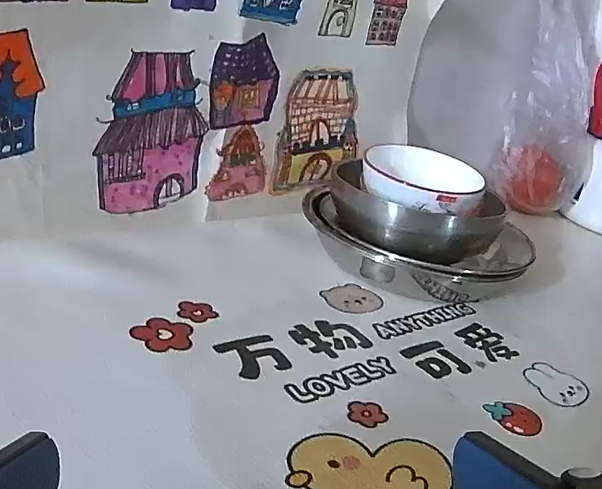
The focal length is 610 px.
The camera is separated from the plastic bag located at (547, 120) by 56.6cm.
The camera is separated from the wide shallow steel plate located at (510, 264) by 41.4cm.
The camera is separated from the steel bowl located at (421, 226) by 38.2cm.
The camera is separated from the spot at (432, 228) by 38.2cm.
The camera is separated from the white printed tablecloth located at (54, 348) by 27.2cm.
